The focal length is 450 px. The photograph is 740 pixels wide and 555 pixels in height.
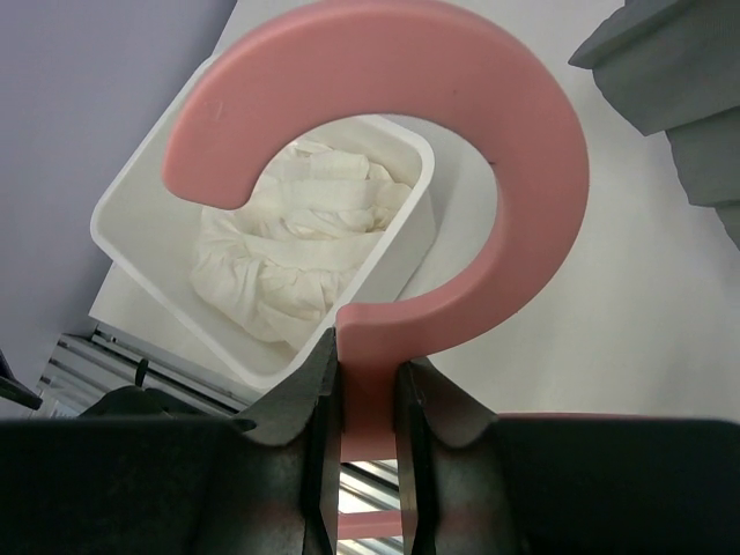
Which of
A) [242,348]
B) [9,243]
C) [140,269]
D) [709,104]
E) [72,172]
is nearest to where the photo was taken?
[709,104]

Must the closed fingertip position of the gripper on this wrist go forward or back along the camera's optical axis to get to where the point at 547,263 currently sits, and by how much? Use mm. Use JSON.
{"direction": "back", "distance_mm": 54}

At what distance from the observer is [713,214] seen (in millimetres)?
478

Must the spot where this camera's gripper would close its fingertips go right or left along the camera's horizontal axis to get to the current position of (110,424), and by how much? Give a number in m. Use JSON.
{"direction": "left", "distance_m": 0.018}

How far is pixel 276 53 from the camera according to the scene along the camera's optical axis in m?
0.068

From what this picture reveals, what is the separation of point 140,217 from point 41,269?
225 millimetres

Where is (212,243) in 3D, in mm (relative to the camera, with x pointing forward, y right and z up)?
(511, -184, 44)

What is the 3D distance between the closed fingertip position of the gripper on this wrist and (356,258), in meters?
0.316

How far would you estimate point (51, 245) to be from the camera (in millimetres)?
669

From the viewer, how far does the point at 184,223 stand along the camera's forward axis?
2.049ft

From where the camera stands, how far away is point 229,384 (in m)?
0.606

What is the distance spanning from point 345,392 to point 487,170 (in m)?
0.507

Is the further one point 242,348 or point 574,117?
point 242,348

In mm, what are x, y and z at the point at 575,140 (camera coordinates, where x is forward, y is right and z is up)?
(78, 35, 24)

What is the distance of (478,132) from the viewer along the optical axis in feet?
0.252

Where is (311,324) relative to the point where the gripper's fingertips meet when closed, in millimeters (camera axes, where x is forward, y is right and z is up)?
(327, -64, -24)

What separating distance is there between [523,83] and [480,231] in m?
0.493

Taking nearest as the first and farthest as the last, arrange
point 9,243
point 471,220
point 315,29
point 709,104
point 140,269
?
point 315,29
point 709,104
point 140,269
point 471,220
point 9,243

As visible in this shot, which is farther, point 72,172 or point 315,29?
point 72,172

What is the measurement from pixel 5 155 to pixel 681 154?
772 millimetres

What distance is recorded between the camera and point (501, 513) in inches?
1.28

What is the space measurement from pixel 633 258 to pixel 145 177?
586mm

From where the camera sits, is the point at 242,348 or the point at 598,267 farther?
the point at 598,267

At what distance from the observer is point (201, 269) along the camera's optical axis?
0.504 meters

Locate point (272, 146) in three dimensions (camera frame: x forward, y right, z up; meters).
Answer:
(0.078, -0.018, 0.024)

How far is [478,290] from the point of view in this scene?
0.101m

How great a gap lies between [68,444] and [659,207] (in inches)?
22.94
